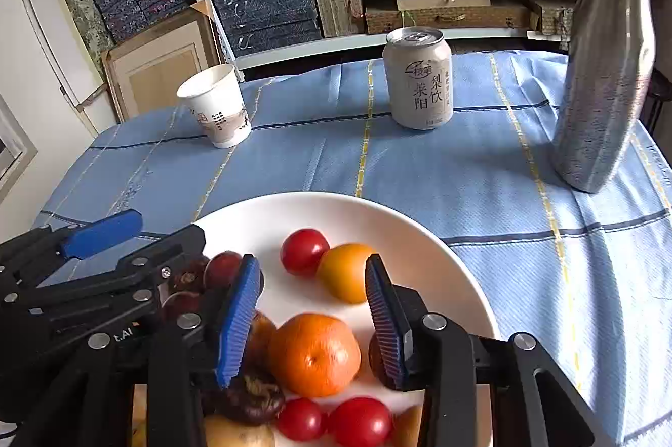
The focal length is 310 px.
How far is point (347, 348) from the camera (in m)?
0.13
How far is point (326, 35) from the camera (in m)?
1.11
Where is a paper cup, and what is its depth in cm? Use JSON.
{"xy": [218, 113], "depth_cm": 32.8}
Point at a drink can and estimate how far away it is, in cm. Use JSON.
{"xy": [421, 80], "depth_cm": 25.0}
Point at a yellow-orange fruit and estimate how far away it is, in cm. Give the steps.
Position in the image: (345, 272)
Edges: (338, 300), (348, 243)
Apparent size = √((348 − 338)² + (300 − 243)²) = 58 px
True size ≈ 3.4 cm
Depth = focal length × true size / apparent size = 310 × 3.4 / 58 = 18.2 cm
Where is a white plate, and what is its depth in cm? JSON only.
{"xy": [413, 234], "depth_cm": 17.8}
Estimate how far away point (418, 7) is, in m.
0.92
